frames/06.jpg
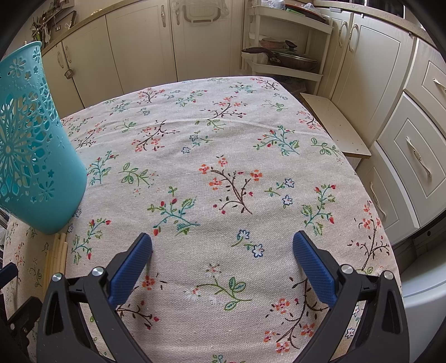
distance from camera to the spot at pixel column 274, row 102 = 21.3 centimeters
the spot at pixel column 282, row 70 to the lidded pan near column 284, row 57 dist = 6.6 centimeters
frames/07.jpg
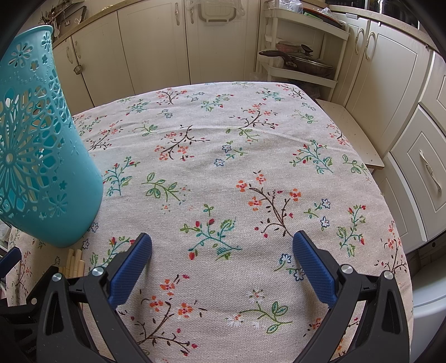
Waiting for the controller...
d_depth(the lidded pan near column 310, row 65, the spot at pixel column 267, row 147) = 35.4 centimeters
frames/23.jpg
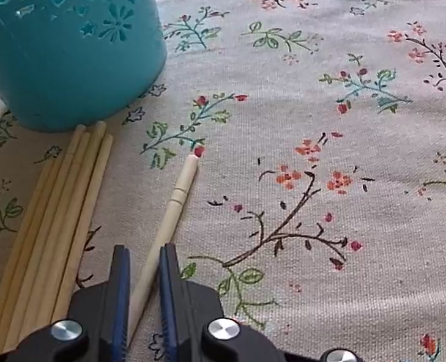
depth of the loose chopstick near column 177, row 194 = 14.6 centimeters
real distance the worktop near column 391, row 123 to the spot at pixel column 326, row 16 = 8.8 centimeters
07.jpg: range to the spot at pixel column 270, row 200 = 13.1 centimeters
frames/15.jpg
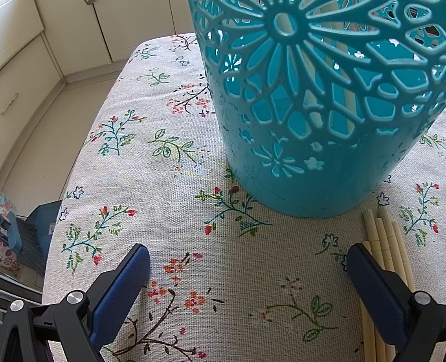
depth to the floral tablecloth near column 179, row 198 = 13.7 centimeters
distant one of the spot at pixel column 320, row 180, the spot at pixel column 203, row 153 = the spot at pixel column 203, row 153
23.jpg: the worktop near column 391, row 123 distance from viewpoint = 15.0 centimeters
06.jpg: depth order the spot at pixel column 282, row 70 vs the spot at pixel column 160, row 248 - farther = the spot at pixel column 282, row 70
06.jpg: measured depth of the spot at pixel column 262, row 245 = 11.2 centimeters
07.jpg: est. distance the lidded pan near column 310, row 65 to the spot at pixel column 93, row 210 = 82.3 centimeters
